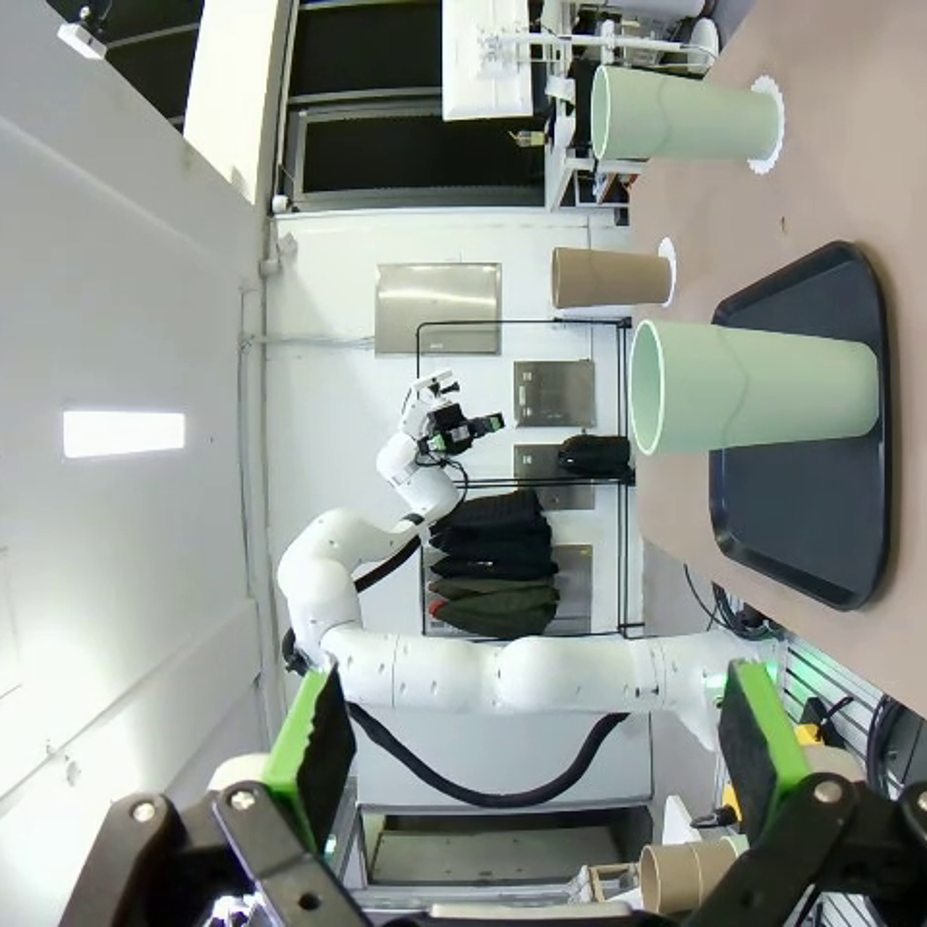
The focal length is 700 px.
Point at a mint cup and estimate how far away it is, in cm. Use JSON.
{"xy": [713, 387], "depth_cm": 39.9}
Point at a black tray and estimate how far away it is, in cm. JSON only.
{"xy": [798, 510], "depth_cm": 55.2}
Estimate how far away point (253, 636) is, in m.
4.244
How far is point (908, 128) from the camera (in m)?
0.348
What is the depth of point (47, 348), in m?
2.125
